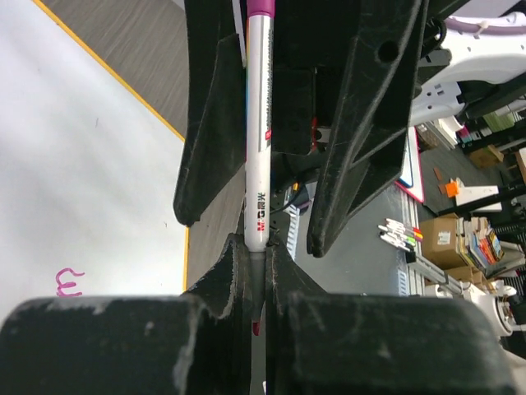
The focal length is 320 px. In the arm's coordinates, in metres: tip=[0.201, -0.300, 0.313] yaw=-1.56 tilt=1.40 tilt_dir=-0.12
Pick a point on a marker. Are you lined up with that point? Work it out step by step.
Marker: at (256, 209)
Spot straight below the gripper: (256, 238)
Error right in the picture ≈ -0.016 m
Error up in the picture ≈ 0.001 m
Picture right, in the arm's axes = (cos(yaw), sin(yaw)) = (cos(-1.56), sin(-1.56)) = (0.011, -1.000)
Picture up, in the arm's axes = (-sin(yaw), cos(yaw)) = (1.000, 0.011)
Move = error right × picture right + error up × picture up = -0.016 × (0.011, -1.000) + 0.001 × (1.000, 0.011) = (0.001, 0.016) m
New position = tip + move = (0.201, -0.300) + (0.001, 0.016) = (0.202, -0.284) m
Distance to move = √(0.001² + 0.016²) = 0.016 m
Lined up (within 0.02 m)? 0.016 < 0.02, so yes
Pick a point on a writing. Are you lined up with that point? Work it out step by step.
Writing: at (62, 285)
Spot straight below the gripper: (256, 238)
Error right in the picture ≈ -0.055 m
Error up in the picture ≈ 0.003 m
Picture right, in the arm's axes = (cos(yaw), sin(yaw)) = (cos(-1.56), sin(-1.56)) = (0.011, -1.000)
Picture up, in the arm's axes = (-sin(yaw), cos(yaw)) = (1.000, 0.011)
Move = error right × picture right + error up × picture up = -0.055 × (0.011, -1.000) + 0.003 × (1.000, 0.011) = (0.002, 0.055) m
New position = tip + move = (0.201, -0.300) + (0.002, 0.055) = (0.203, -0.245) m
Distance to move = √(0.002² + 0.055²) = 0.055 m
Lined up (within 0.02 m)? 0.055 ≥ 0.02, so no
